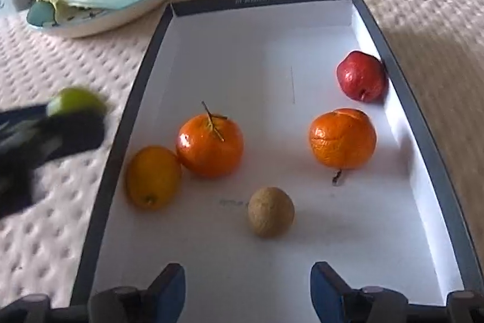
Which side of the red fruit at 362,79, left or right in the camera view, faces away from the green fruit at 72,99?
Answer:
right
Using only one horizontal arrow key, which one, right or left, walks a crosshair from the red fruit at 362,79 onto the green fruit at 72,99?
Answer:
left
